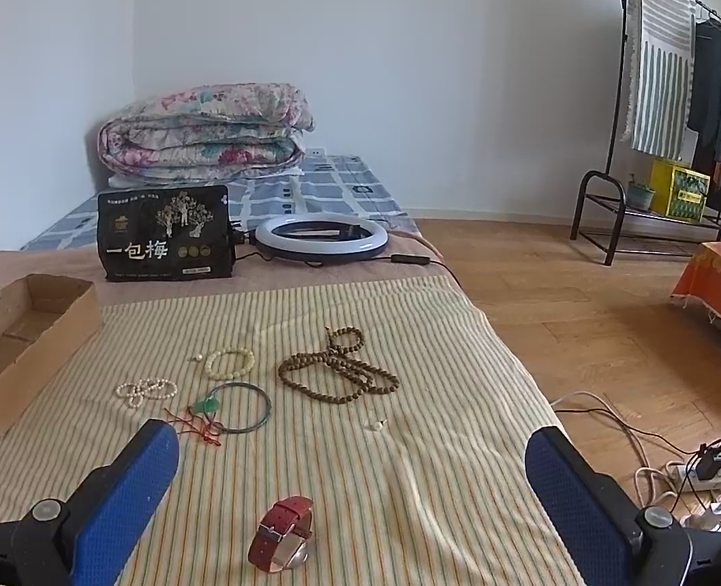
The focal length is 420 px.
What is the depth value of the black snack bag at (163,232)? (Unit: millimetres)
626 millimetres

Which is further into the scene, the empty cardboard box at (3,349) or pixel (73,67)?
Pixel (73,67)

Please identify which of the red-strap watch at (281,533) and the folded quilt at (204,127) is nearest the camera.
The red-strap watch

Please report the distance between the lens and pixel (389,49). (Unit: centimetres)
163 centimetres

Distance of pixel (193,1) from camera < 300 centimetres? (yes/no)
Yes

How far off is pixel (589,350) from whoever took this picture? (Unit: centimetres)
110 centimetres

